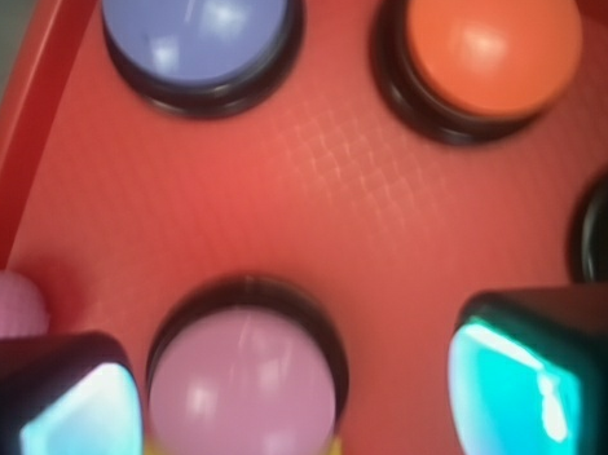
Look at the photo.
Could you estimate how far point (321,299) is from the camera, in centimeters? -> It's 18.9 centimeters away.
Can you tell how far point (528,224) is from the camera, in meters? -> That's 0.192 meters.
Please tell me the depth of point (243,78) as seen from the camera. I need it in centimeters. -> It's 15.8 centimeters away.
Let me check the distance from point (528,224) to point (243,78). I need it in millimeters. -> Close to 141 millimeters.
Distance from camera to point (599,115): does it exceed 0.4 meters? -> No.
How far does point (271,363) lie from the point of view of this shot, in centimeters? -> Estimated at 15.4 centimeters.
